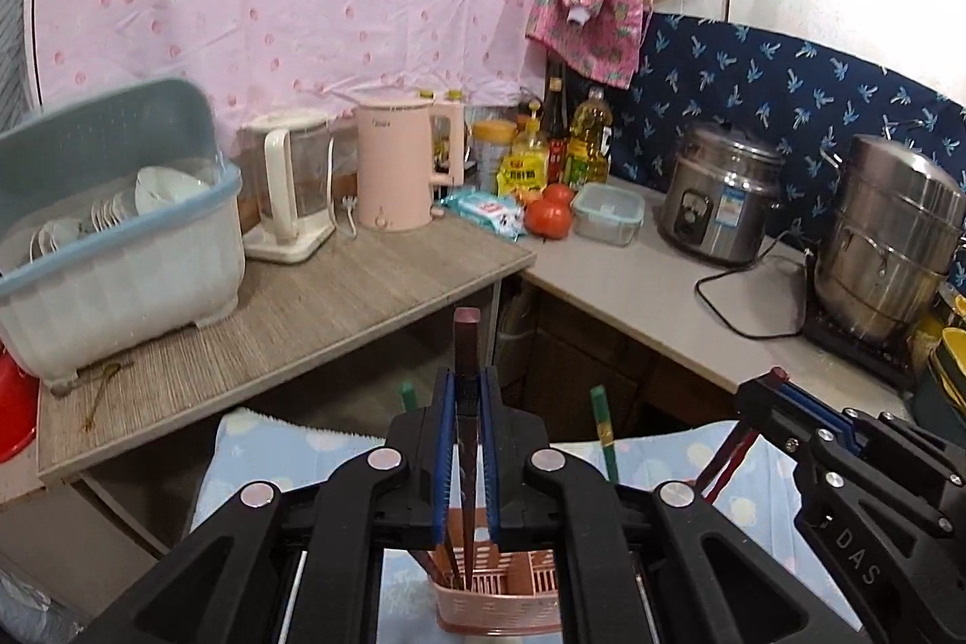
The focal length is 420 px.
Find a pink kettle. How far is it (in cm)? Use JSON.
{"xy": [399, 168], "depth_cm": 70.2}
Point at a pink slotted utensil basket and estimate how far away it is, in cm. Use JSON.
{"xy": [500, 603], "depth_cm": 19.2}
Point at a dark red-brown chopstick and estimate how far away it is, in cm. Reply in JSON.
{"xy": [467, 366], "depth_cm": 11.8}
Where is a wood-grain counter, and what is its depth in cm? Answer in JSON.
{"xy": [331, 317], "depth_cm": 52.6}
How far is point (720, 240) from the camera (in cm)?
72.2
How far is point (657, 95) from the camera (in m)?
0.984
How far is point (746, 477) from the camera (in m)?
0.353
